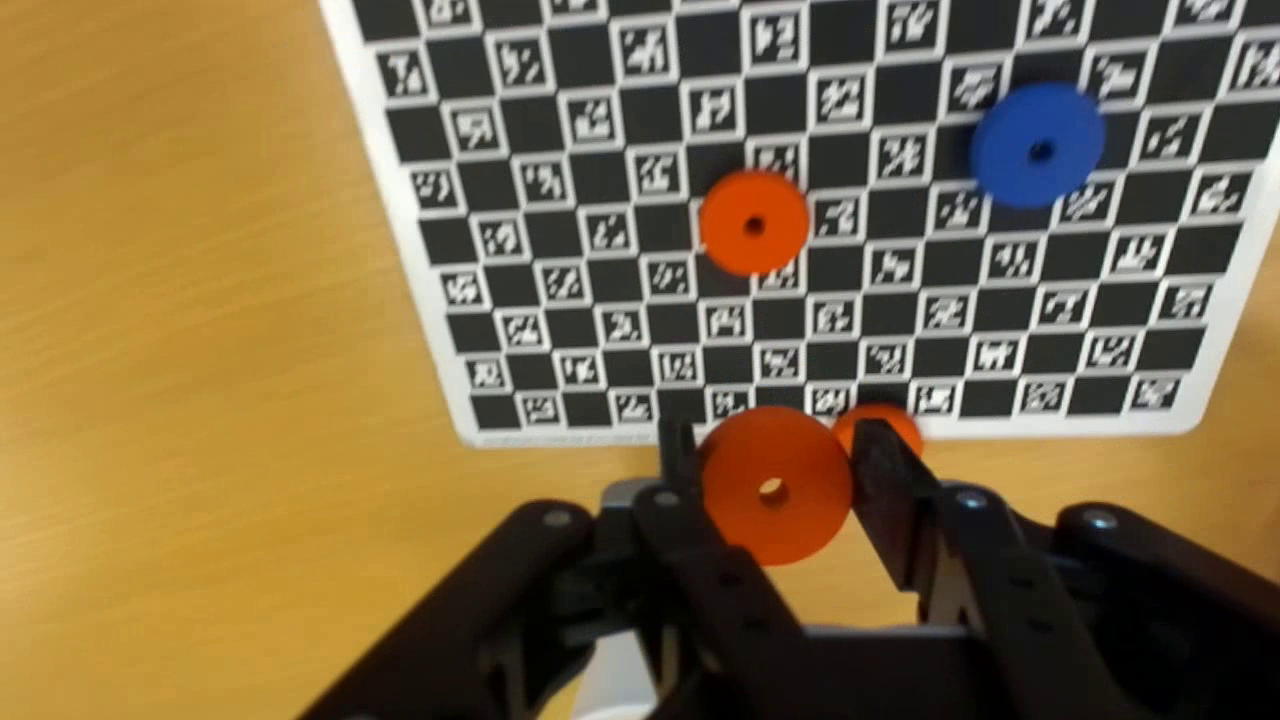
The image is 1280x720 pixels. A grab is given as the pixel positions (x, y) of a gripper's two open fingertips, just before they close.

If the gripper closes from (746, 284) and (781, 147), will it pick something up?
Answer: Yes

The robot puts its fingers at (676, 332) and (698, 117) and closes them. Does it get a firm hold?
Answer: No

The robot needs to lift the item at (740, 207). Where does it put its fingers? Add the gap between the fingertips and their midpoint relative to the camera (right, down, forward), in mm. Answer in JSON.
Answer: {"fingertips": [[670, 225], [839, 208]], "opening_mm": 57, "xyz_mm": [38, -50, 252]}

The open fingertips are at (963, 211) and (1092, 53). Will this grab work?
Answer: Yes

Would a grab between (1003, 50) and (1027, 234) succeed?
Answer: Yes

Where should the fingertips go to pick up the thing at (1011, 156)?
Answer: [[954, 212], [1115, 60]]

